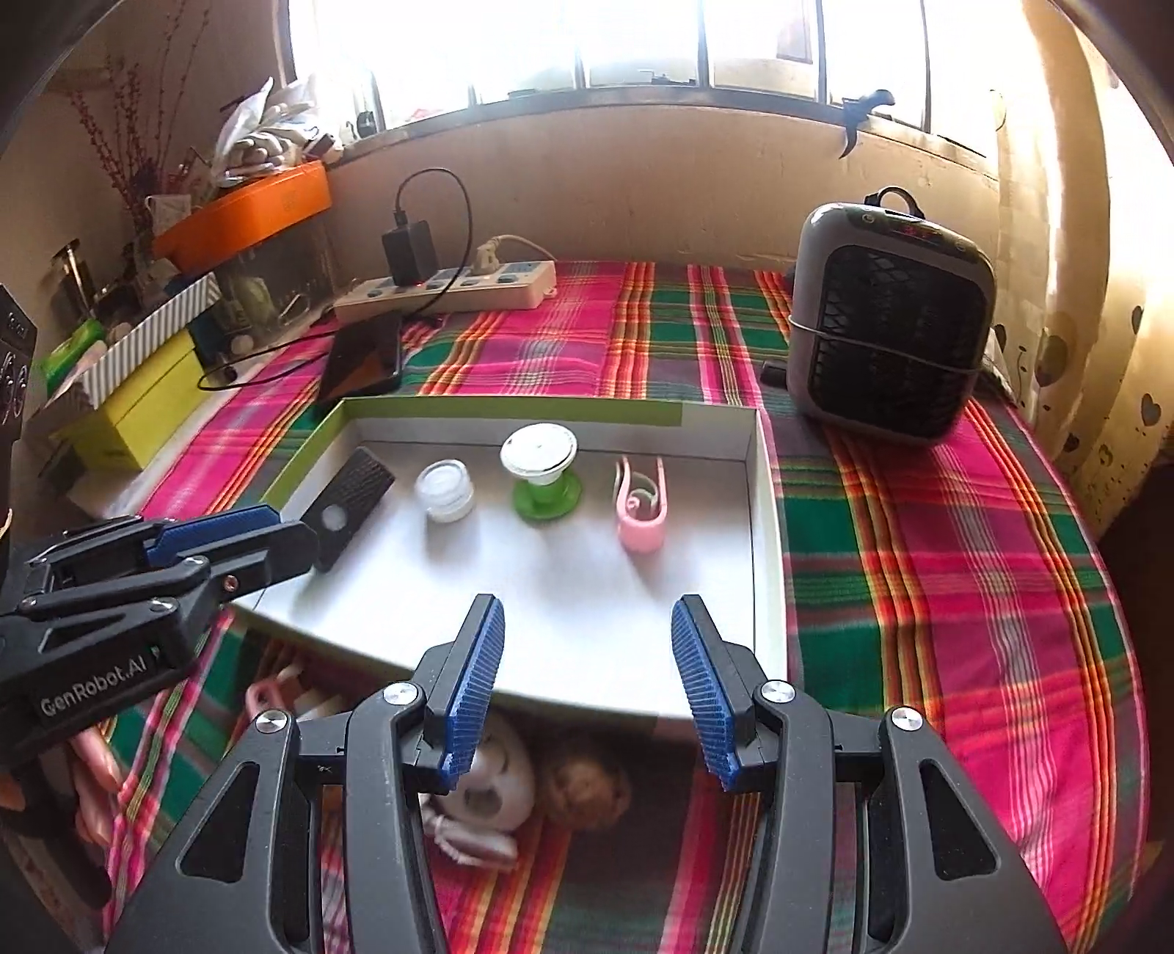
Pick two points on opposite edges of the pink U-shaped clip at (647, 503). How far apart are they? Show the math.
Physical size ≈ 2.3 cm
Edges: (615, 505), (667, 503)
Apparent size = √((667 - 615)² + (505 - 503)²) = 52 px
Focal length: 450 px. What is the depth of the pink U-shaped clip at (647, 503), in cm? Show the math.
Depth = focal length × physical size / apparent size = 450 × 2.3 / 52 = 19.9 cm
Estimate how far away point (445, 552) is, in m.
0.20
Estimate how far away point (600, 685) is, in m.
0.15
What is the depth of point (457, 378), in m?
0.31
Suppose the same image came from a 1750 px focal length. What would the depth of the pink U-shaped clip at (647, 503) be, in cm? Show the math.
Depth = focal length × physical size / apparent size = 1750 × 2.3 / 52 = 77.4 cm
